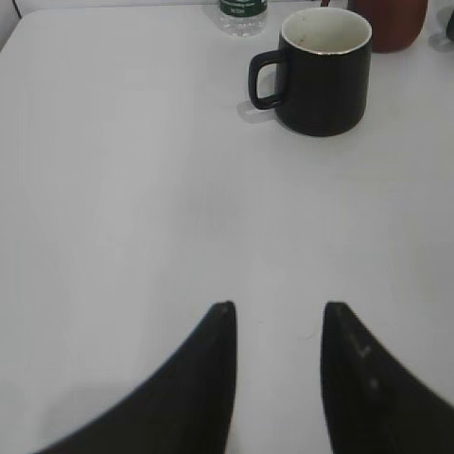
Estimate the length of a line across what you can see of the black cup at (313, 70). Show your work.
Real size ≈ 10.9 cm
Endpoints: (248, 65), (368, 75)
Size in pixels = sqrt((368 - 248)^2 + (75 - 65)^2) = 120 px
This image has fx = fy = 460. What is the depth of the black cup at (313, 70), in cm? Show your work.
Depth = focal length * real size / size in pixels = 460 * 10.9 / 120 = 41.8 cm
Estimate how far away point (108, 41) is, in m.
0.564
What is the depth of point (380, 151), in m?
0.428
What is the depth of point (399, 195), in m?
0.390
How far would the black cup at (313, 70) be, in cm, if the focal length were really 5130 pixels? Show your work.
Depth = focal length * real size / size in pixels = 5130 * 10.9 / 120 = 466.0 cm
